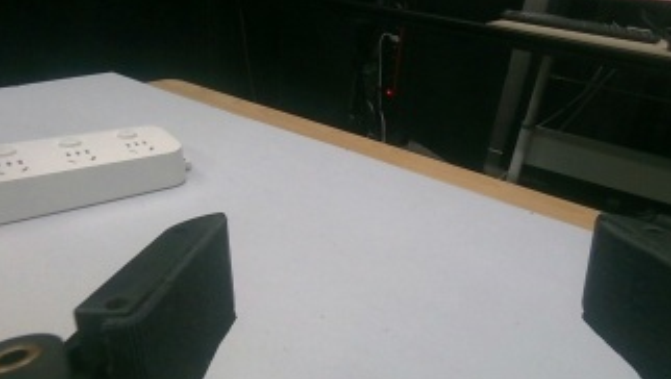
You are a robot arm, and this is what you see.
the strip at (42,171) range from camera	0.322 m
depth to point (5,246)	0.294 m
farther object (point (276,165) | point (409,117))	point (409,117)
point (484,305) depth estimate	0.284 m
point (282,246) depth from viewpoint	0.323 m
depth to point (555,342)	0.258 m
